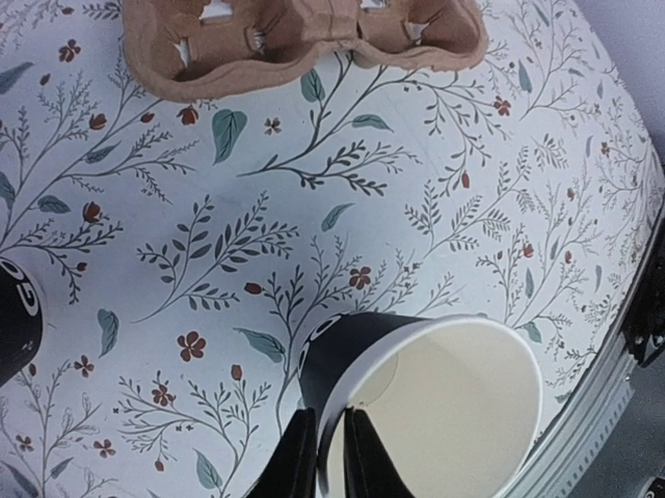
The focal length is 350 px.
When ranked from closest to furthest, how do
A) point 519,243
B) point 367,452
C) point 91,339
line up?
point 367,452
point 91,339
point 519,243

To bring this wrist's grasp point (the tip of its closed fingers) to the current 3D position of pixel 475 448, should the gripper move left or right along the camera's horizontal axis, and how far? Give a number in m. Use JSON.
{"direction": "right", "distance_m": 0.060}

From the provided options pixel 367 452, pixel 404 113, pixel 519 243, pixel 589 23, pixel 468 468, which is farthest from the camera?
pixel 589 23

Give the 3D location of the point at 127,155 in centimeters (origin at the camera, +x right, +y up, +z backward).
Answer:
(-11.3, 5.0, -17.2)

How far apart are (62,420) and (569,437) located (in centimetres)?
43.3

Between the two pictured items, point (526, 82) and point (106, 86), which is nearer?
point (106, 86)

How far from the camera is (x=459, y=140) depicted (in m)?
0.23

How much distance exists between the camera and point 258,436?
188 mm

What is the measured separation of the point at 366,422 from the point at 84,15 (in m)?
0.27

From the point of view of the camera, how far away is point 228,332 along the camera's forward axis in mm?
186

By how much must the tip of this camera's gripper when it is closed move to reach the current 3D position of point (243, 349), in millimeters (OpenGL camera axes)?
(-48, -7, -94)

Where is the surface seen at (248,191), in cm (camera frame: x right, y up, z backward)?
(-4.5, 2.9, -19.1)

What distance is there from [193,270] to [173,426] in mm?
95

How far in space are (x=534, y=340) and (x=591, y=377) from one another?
0.12 meters

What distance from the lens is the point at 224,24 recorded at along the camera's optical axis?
184mm

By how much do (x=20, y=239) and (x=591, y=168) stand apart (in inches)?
18.21

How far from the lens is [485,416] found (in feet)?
0.41

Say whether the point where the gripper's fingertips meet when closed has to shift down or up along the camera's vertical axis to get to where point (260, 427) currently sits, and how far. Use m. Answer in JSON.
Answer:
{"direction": "down", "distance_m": 0.058}

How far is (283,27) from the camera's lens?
0.565ft

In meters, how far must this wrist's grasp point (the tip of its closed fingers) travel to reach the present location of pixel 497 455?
0.08

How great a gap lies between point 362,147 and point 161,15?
14.0cm

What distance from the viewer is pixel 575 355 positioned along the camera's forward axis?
26.6 centimetres

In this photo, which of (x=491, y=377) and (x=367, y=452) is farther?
(x=491, y=377)

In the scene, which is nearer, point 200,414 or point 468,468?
point 468,468

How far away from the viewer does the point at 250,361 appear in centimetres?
18.9

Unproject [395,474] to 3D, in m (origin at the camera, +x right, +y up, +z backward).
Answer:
(0.013, -0.047, -0.061)

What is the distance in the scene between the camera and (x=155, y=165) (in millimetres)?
177
